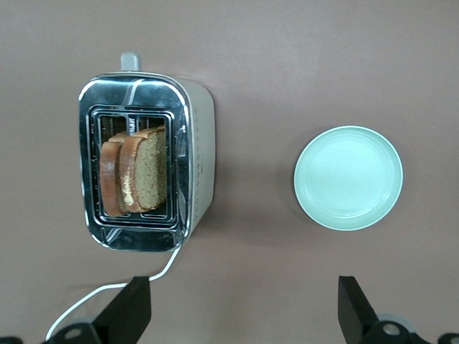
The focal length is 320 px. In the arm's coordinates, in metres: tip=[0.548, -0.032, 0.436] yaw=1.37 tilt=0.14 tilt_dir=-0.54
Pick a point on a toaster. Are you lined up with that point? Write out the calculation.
Toaster: pixel (199, 149)
Spot straight below the gripper: (270, 143)
Error right in the picture ≈ -0.099 m
Error up in the picture ≈ 0.015 m
Picture right, in the arm's axes = (cos(yaw), sin(yaw)) = (cos(1.37), sin(1.37)) = (0.199, 0.980)
Picture up, in the arm's axes = (-sin(yaw), cos(yaw)) = (-0.980, 0.199)
Move = error right × picture right + error up × picture up = -0.099 × (0.199, 0.980) + 0.015 × (-0.980, 0.199) = (-0.034, -0.094) m
Target = tip + move = (0.548, -0.032) + (-0.034, -0.094) = (0.514, -0.126) m
Distance to move = √((-0.034)² + (-0.094)²) = 0.100 m
Lined up (within 0.02 m)? 0.100 ≥ 0.02, so no
